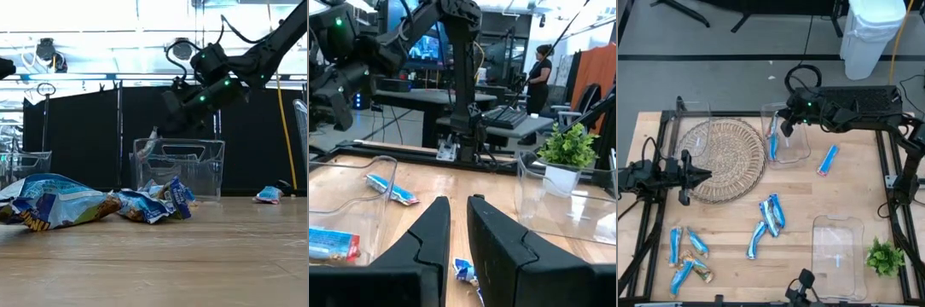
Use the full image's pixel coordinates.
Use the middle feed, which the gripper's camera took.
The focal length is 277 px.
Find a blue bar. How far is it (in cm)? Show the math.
Pixel: (310, 240)
Opposite edges: (310, 257), (315, 226)
Size in pixels = √((315 − 310)² + (257 − 226)²) = 31 px
Physical size ≈ 3.8 cm
Depth = focal length × physical size ÷ size in pixels = 277 × 3.8 ÷ 31 = 34.0 cm
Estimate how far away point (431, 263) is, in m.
0.058
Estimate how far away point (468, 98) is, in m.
0.699
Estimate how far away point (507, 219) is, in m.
0.082
